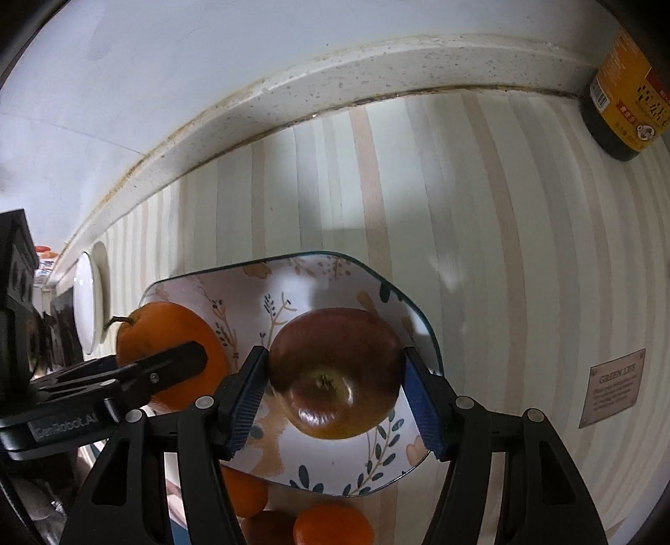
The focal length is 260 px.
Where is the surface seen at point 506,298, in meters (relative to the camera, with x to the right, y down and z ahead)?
(0.101, 0.008, 0.126)

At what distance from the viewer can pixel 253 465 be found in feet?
0.52

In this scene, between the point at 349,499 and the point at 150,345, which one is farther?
the point at 349,499

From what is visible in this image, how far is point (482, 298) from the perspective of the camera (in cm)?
13.2

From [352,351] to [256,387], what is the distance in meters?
0.04

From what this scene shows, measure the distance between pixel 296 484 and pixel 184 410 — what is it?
0.13m

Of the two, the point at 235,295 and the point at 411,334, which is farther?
the point at 235,295

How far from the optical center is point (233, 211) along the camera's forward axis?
0.627 ft

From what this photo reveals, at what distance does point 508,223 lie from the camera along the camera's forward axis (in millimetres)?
125

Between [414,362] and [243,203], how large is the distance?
0.549 feet

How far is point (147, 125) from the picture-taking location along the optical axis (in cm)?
14.2

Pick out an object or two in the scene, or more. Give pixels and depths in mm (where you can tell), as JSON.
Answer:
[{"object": "yellow label", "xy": [624, 97]}, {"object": "dark red apple", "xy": [335, 373], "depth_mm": 94}]

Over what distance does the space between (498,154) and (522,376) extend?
13.9 centimetres

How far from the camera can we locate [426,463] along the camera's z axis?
138mm

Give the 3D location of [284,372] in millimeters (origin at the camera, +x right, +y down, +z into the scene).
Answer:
(-20, 35, 100)

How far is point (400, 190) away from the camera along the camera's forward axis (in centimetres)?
14.8

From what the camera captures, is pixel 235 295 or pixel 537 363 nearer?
pixel 537 363

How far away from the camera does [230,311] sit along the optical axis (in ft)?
0.59
